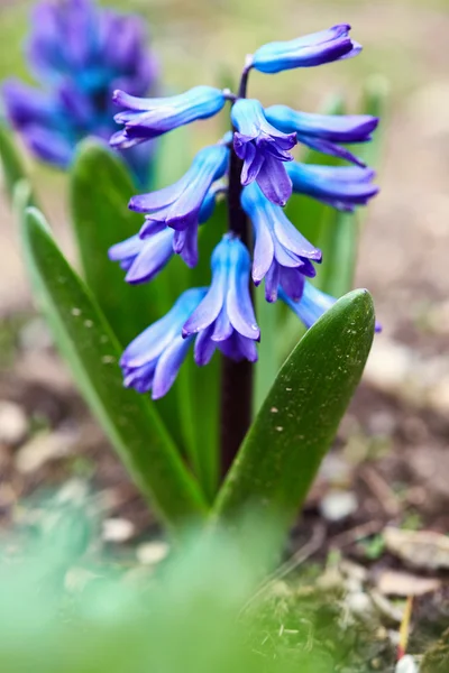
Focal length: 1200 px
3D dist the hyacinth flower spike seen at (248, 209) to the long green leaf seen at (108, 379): 61 mm
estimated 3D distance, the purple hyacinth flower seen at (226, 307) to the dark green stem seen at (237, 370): 40 mm
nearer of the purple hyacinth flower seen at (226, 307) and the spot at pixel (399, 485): The purple hyacinth flower seen at (226, 307)
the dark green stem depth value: 310 mm
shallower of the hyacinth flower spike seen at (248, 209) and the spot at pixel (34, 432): The hyacinth flower spike seen at (248, 209)
